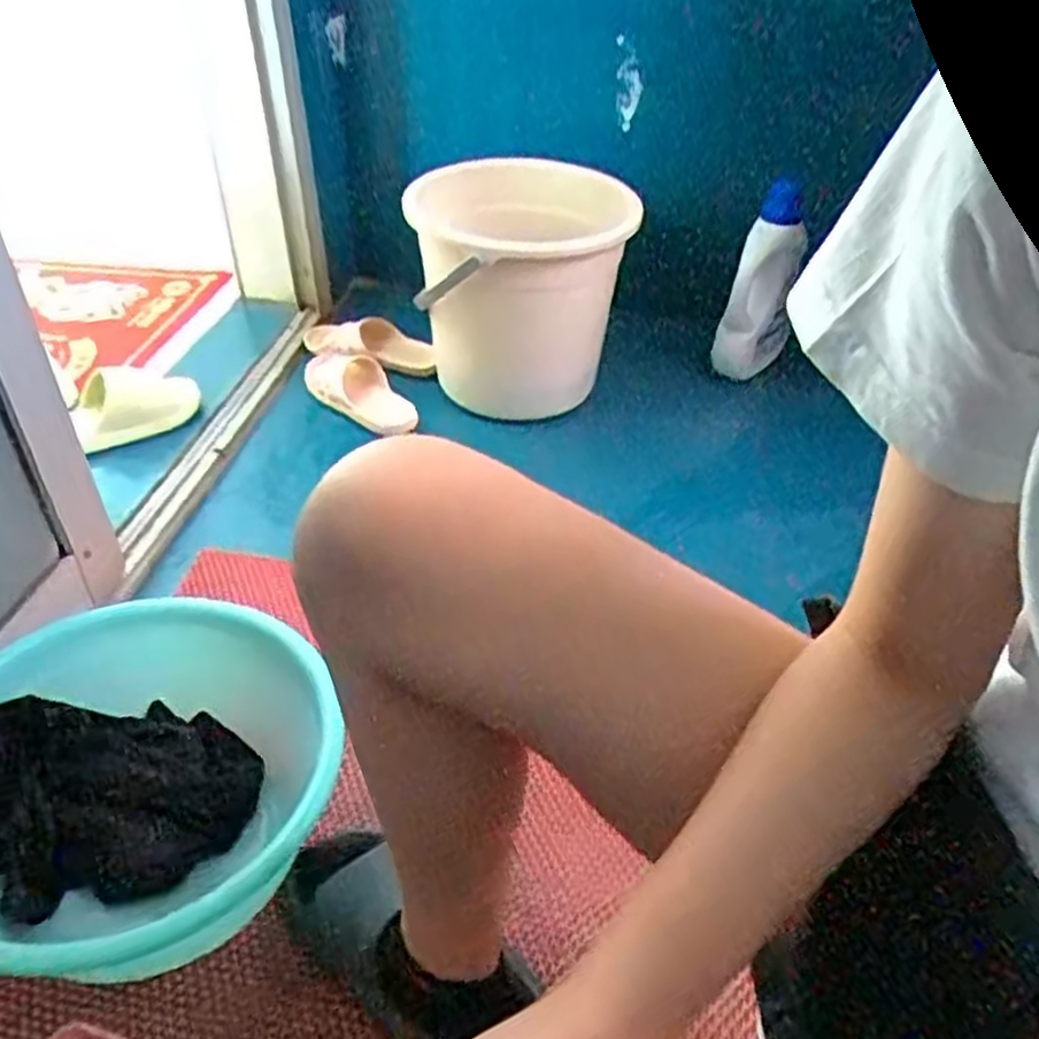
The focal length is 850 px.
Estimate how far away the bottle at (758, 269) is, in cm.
133.6
